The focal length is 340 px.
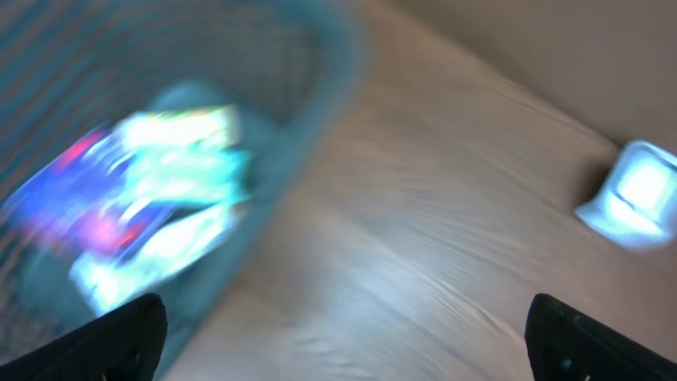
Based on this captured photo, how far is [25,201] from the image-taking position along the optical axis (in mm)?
383

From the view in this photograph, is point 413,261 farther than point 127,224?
Yes

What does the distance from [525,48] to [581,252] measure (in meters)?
0.35

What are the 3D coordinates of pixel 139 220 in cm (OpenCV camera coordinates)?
(-24.0, 3.4, 40.7)

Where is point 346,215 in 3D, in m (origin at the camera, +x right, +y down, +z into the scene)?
(0.010, 0.035, 0.519)

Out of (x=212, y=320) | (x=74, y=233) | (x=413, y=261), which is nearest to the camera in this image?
(x=74, y=233)

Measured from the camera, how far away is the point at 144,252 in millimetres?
409

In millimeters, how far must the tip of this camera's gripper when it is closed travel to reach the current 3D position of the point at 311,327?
413

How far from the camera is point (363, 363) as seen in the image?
472mm

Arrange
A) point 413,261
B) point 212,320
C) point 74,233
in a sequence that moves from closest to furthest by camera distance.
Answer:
point 74,233 < point 212,320 < point 413,261

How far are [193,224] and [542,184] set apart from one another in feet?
1.76

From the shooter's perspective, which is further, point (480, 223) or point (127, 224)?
point (480, 223)

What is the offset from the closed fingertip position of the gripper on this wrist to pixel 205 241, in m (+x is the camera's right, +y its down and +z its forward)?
(-0.167, 0.029, 0.334)

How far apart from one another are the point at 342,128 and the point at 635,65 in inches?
17.00

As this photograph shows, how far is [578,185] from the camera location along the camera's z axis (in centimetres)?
57.1

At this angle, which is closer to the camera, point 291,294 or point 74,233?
point 74,233

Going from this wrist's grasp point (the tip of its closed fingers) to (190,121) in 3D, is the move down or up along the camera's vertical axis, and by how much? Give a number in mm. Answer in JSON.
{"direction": "up", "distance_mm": 127}

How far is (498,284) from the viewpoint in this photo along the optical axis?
0.52 m

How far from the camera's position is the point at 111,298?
411 mm

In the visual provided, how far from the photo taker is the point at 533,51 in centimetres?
56.5

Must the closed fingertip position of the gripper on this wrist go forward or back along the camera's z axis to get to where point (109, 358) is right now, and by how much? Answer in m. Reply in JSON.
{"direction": "back", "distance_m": 0.020}

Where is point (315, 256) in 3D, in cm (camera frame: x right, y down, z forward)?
(-3.5, 9.4, 50.0)

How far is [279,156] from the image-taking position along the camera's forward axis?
1.701 ft

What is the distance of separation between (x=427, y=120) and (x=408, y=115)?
3.3 centimetres

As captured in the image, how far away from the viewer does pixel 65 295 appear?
429mm

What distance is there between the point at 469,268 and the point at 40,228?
56.3 cm

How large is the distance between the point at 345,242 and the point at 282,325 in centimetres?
14.4
